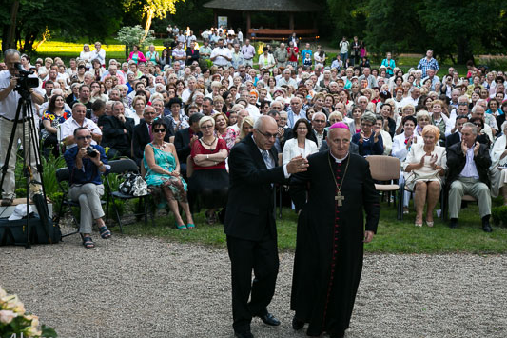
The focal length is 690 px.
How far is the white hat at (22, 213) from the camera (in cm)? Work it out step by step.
Opposite edges: (8, 218), (32, 206)
Real size ~ 32.9 cm
Apparent size = sqrt((32 - 8)**2 + (218 - 206)**2) = 27 px
Depth = focal length * real size / apparent size = 690 * 32.9 / 27 = 840.8 cm
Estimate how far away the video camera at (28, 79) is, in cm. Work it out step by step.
Opposite edges: (21, 63), (21, 95)
Real size ~ 37.0 cm
Apparent size = 95 - 63 = 32 px
Depth = focal length * real size / apparent size = 690 * 37.0 / 32 = 797.8 cm
